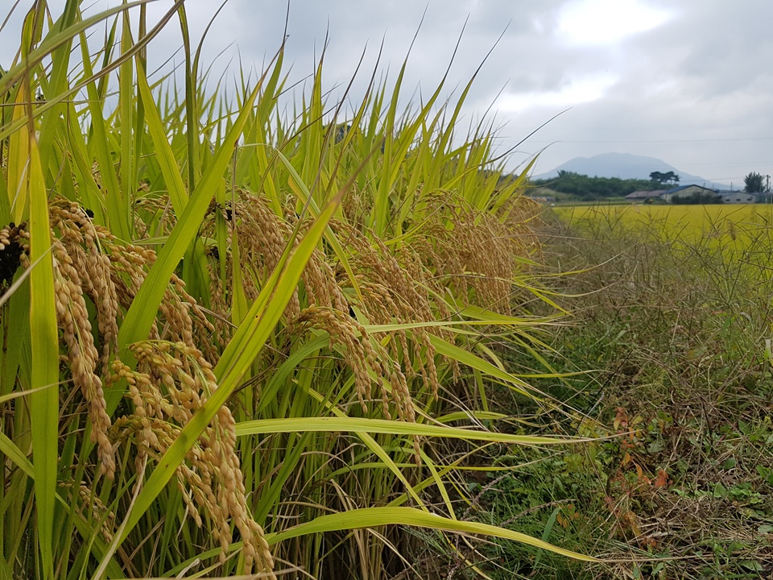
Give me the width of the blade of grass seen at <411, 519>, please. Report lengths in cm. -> About 1.3 cm.
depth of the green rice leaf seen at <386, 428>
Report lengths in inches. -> About 24.8 in.
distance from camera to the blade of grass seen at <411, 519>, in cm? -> About 62.6 cm.
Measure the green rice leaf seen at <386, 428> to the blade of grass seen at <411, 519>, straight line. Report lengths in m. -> About 0.069 m.
